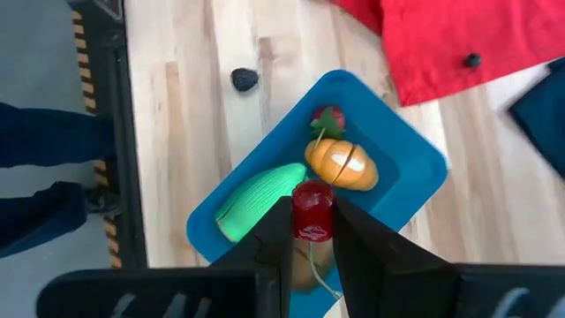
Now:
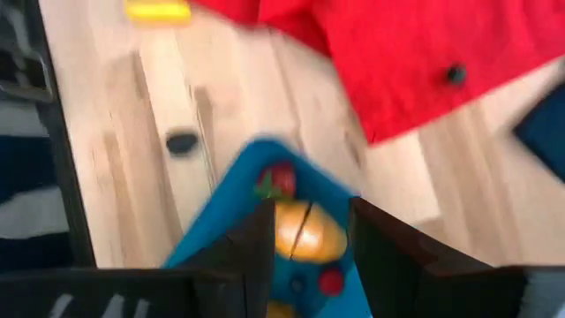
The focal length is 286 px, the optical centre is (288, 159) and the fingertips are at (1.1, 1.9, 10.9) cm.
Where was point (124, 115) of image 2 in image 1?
[188, 50]
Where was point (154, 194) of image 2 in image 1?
[208, 127]
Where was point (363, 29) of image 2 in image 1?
[408, 13]
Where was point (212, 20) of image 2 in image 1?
out of view
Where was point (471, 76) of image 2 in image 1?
[482, 65]
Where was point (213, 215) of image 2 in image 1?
[268, 146]
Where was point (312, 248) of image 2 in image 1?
[353, 176]
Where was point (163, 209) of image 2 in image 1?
[215, 142]
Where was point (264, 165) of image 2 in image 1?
[326, 102]
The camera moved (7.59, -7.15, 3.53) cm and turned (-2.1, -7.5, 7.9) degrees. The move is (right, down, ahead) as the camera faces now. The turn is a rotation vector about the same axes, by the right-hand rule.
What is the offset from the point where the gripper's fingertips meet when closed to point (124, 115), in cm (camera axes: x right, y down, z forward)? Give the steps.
Same point in image 1: (188, 50)
Lens distortion: small
Corrected for the turn = (188, 50) rotated by (2.1, 7.5, -7.9) degrees = (213, 54)
Parallax in x = 213 - 124 = 89 px
Pixels from centre = 213 - 288 = -75 px
Depth = (focal length * move right - pixels from centre * move ahead) / parallax = (286 * 7.59 - (-75) * 3.53) / 89 = (2170.74 - (-264.75)) / 89 = 2435.49 / 89 = 27.4 cm
Right of the camera = (x - centre x) * depth / focal length = (124 - 288) * 27.4 / 286 = -15.7 cm
Down from the camera = (y - centre y) * depth / focal length = (115 - 159) * 27.4 / 286 = -4.2 cm
From the fingertips = (right, down, depth) - fingertips = (-15.7, -4.2, 27.4) - (1.1, 1.9, 10.9) = (-16.8, -6.1, 16.5) cm
Between the fingers? no
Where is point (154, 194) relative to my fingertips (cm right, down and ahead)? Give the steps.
Same point in image 1: (208, 127)
Lens distortion: small
Corrected for the turn = (208, 127) rotated by (2.1, 7.5, -7.9) degrees = (243, 126)
Parallax in x = 243 - 154 = 89 px
Pixels from centre = 243 - 288 = -45 px
Depth = (focal length * move right - pixels from centre * move ahead) / parallax = (286 * 7.59 - (-45) * 3.53) / 89 = (2170.74 - (-158.85)) / 89 = 2329.59 / 89 = 26.2 cm
Right of the camera = (x - centre x) * depth / focal length = (154 - 288) * 26.2 / 286 = -12.3 cm
Down from the camera = (y - centre y) * depth / focal length = (194 - 159) * 26.2 / 286 = 3.2 cm
From the fingertips = (right, down, depth) - fingertips = (-12.3, 3.2, 26.2) - (1.1, 1.9, 10.9) = (-13.4, 1.3, 15.3) cm
Between the fingers? no
